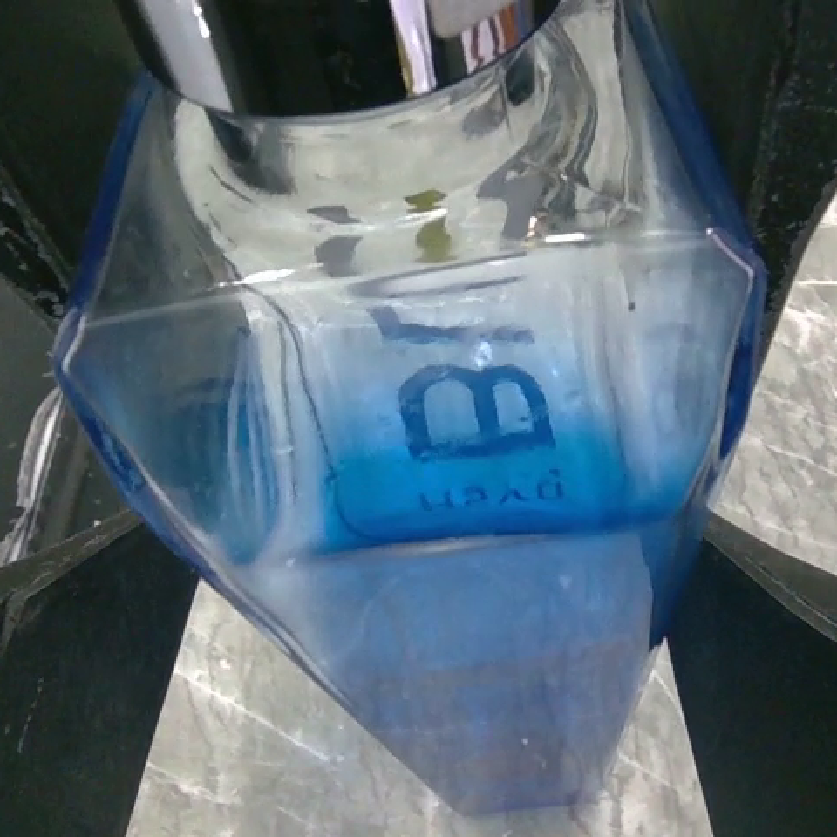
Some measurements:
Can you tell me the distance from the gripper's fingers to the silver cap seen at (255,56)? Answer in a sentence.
The straight-line distance between the gripper tips and the silver cap seen at (255,56) is 10.3 cm.

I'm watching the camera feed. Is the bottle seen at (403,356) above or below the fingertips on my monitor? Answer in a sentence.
In the camera image, the bottle seen at (403,356) is above the fingertips.

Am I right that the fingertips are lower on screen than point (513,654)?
No.

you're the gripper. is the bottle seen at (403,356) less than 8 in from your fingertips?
yes

